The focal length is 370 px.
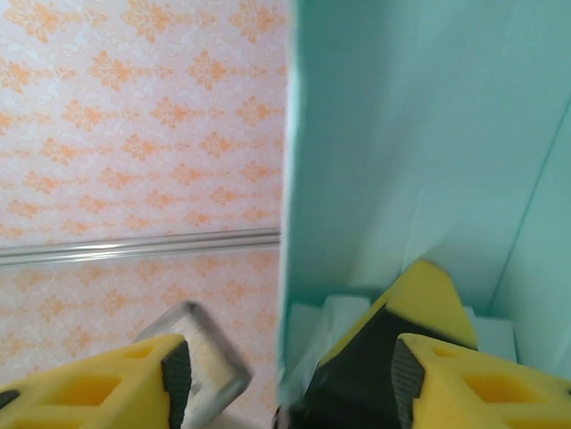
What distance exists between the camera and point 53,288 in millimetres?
767

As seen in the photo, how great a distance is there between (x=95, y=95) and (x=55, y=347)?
498 mm

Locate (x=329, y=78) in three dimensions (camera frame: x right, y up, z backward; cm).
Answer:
(1.5, 4.6, -12.2)

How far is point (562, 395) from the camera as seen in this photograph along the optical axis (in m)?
0.061

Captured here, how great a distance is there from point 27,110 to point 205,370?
1.768 feet

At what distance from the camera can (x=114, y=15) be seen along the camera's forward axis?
42.0 cm

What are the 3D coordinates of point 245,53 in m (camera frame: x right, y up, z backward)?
(-0.052, 0.211, -0.478)

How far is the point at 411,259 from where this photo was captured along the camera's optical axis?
160 millimetres

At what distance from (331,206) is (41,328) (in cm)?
79.4

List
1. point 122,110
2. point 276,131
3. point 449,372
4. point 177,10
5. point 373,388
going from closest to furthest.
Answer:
1. point 449,372
2. point 373,388
3. point 177,10
4. point 122,110
5. point 276,131

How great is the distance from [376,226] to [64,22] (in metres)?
0.456

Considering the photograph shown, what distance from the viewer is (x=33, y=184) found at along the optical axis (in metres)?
0.636

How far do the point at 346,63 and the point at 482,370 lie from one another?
96 mm

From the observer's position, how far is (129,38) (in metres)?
0.443

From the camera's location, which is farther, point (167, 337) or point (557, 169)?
point (557, 169)

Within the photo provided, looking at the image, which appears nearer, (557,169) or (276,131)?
(557,169)

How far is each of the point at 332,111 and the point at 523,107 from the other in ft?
0.223

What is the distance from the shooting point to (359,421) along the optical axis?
0.127 meters

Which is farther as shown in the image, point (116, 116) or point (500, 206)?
point (116, 116)

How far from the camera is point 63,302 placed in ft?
2.470

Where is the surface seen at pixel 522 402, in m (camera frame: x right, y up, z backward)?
(0.043, -0.034, -0.066)

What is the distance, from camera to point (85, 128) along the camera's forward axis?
1.799 ft

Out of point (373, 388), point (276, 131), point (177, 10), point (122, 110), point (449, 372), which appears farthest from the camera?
point (276, 131)
